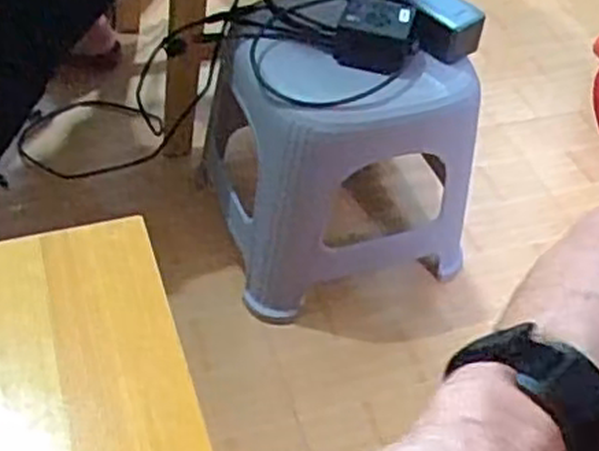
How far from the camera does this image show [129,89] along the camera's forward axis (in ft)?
4.319

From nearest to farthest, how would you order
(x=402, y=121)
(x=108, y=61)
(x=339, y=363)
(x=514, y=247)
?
1. (x=402, y=121)
2. (x=339, y=363)
3. (x=514, y=247)
4. (x=108, y=61)

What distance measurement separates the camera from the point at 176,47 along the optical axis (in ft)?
3.077

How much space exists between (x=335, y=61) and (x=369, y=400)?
1.308 ft

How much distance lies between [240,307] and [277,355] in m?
0.077

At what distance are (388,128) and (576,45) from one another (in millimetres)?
945

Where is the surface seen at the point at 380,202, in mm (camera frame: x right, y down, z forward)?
(125, -36, 1209)

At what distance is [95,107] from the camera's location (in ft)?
4.003

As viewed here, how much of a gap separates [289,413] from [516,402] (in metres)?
0.672

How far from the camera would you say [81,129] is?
48.56 inches

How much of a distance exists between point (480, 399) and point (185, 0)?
1.013m

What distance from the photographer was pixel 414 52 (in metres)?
0.876

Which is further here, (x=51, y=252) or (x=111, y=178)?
(x=111, y=178)

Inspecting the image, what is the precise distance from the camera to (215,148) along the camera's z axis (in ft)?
3.571

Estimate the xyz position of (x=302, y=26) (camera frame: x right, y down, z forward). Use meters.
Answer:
(0.003, -0.226, 0.882)

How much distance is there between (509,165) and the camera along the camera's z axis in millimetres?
1253

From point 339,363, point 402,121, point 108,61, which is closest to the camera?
point 402,121

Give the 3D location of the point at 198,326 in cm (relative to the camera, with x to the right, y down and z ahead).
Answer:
(-12.6, 12.5, 96.9)

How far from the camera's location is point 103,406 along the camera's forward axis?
338mm

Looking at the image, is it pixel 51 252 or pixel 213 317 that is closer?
pixel 51 252

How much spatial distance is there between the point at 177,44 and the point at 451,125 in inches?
13.31

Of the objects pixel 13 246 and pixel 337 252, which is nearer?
pixel 13 246

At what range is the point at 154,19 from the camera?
1307 mm
